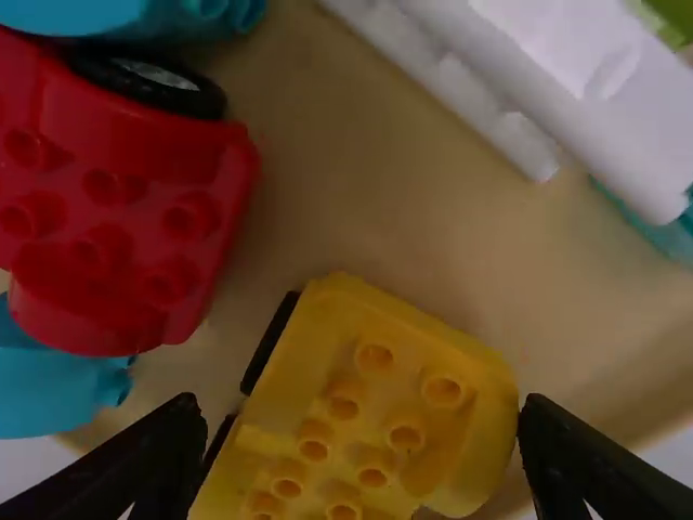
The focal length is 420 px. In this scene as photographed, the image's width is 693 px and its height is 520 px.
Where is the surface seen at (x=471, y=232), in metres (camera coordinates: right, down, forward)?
(0.029, -0.008, 0.105)

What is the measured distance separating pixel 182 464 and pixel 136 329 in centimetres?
3.1

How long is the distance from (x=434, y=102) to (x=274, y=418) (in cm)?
7.8

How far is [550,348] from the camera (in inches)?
4.52

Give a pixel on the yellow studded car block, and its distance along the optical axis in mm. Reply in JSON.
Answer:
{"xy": [358, 416], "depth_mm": 92}

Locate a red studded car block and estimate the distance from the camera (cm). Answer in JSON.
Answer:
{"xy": [114, 205], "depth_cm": 8.7}

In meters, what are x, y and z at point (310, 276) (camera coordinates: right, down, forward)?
(-0.012, 0.003, 0.116)

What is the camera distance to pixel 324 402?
93 mm

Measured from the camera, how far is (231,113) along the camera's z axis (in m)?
0.100

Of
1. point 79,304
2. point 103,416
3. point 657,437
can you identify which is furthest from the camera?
point 103,416

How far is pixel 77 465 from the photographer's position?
6.2 cm

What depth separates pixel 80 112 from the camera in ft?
0.233

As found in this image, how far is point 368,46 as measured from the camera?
0.090 meters

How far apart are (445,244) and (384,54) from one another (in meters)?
0.046

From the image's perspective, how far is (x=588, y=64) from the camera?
5.0cm

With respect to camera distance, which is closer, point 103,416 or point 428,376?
point 428,376

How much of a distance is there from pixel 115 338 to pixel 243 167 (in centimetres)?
4.8

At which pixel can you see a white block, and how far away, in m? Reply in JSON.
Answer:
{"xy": [540, 88], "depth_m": 0.052}

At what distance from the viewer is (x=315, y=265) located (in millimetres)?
114

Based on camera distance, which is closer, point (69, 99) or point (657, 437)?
point (69, 99)
